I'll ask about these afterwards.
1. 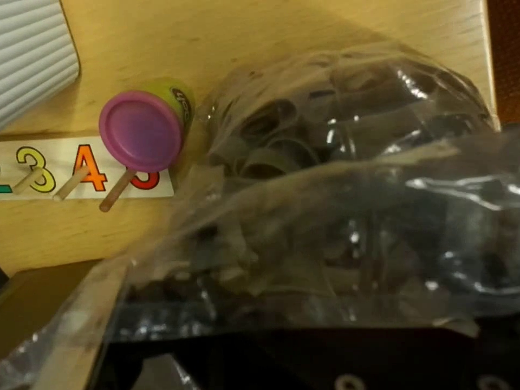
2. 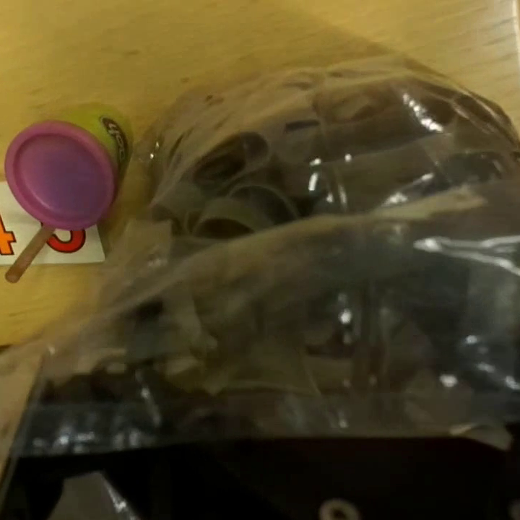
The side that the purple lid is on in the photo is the left.
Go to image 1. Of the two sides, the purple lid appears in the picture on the left.
